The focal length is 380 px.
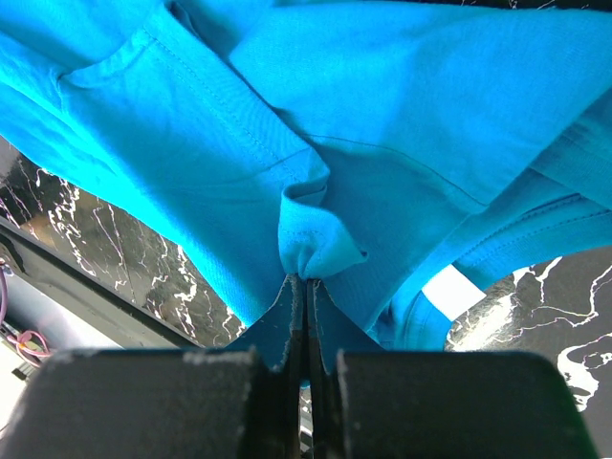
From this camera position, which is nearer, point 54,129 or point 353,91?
point 353,91

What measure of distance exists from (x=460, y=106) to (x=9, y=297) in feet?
3.010

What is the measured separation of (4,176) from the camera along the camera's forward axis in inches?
15.36

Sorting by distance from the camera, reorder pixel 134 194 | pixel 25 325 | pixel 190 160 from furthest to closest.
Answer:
pixel 25 325, pixel 134 194, pixel 190 160

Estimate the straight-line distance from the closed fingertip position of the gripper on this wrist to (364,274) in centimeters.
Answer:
3.0

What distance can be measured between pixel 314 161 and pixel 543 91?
8.7cm

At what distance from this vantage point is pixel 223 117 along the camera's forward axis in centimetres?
17.4

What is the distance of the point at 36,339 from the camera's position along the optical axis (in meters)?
0.835

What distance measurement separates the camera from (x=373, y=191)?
160mm

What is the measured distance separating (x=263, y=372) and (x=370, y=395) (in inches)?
0.54

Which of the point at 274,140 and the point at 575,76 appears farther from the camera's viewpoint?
the point at 274,140

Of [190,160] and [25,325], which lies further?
[25,325]

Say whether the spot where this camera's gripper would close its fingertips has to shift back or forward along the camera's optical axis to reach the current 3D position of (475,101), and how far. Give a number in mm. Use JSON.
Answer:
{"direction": "back", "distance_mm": 27}

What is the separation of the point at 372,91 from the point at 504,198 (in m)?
0.066

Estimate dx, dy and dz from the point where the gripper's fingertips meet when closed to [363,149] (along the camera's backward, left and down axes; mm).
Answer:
(-4, -24, -54)

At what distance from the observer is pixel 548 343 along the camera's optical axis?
7.23 inches

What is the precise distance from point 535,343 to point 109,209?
326 mm

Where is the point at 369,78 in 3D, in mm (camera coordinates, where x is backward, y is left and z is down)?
(-134, -21, -56)

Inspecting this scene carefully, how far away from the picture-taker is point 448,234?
0.157 metres

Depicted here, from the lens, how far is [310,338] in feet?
0.283

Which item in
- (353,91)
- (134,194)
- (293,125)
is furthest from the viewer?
(134,194)

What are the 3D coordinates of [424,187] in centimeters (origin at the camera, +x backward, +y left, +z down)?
(-15.1, -4.6, -1.8)

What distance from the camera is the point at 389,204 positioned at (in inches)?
6.27

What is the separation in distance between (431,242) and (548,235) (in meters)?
0.045

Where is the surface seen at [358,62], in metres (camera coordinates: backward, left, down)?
(-0.132, -0.017, -0.061)

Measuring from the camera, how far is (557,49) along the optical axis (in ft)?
0.340

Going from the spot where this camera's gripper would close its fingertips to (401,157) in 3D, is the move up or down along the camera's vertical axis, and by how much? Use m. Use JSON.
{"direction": "up", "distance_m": 0.049}
